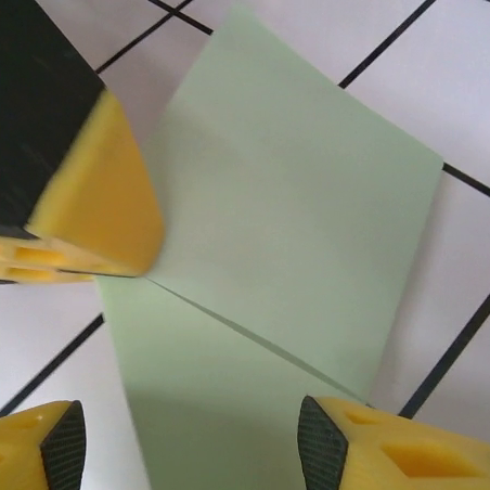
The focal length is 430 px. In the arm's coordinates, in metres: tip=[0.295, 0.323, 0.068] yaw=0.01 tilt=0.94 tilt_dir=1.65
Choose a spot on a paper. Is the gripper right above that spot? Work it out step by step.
Paper: at (224, 458)
Spot straight below the gripper: (206, 439)
Gap right in the picture ≈ 0.005 m
Gap up in the picture ≈ -0.005 m
Picture right, in the arm's axes = (cos(yaw), sin(yaw)) = (cos(0.01), sin(0.01)) = (1.000, 0.010)
Picture up, in the arm's axes = (-sin(yaw), cos(yaw)) = (-0.010, 1.000)
Move = gap right × picture right + gap up × picture up = 0.005 × (1.000, 0.010) + (-0.005) × (-0.010, 1.000) = (0.005, -0.005) m
Target = tip + move = (0.295, 0.323) + (0.005, -0.005) = (0.300, 0.318) m
Length of the move = √(0.005² + (-0.005)²) = 0.007 m
Lined up (within 0.02 m)? 0.007 < 0.02, so yes
